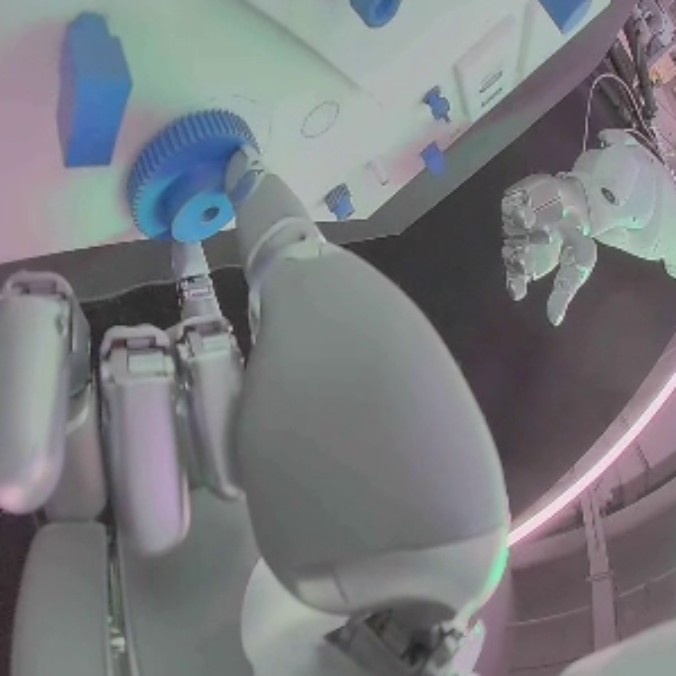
Query: How far away does pixel (x=290, y=168) sit from the point where this was shot? Reply in plain English.
Result: From the lens, pixel (x=290, y=168) is about 0.168 metres away.
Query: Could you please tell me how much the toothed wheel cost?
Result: I'm sorry, but the photo doesn't show its price, so I can't tell.
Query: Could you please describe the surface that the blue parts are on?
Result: The blue parts are on a pale, whitish board or tabletop with a dark area beyond its edge.
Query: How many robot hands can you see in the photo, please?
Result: Two robot hands
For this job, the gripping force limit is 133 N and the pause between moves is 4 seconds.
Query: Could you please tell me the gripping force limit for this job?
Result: 133 N
